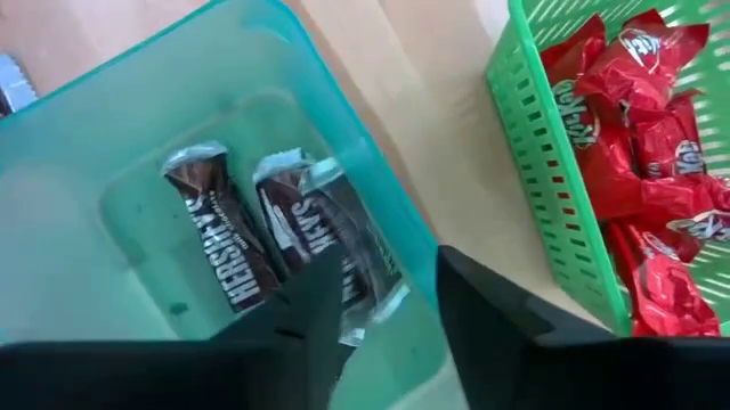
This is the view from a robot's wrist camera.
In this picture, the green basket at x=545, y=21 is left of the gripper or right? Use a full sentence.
In this image, the green basket at x=545, y=21 sits on the gripper's right.
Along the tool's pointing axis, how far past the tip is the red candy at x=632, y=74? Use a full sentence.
The approach-axis offset between the TCP and the red candy at x=632, y=74 is 6 cm.
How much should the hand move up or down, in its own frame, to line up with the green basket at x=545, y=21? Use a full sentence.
The up/down offset of the green basket at x=545, y=21 from the tool axis, in the tool frame, is 7 cm up.
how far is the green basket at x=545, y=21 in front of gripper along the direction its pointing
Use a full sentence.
Along the gripper's pointing direction, the green basket at x=545, y=21 lies ahead of the fingertips by 8 cm.
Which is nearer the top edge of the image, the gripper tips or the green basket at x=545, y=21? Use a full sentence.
The green basket at x=545, y=21 is closer to the top edge than the gripper tips.
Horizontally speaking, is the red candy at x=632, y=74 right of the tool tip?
yes
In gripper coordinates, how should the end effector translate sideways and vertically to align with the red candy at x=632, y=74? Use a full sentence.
The sideways and vertical offset from the gripper's axis to the red candy at x=632, y=74 is 10 cm right and 5 cm up.
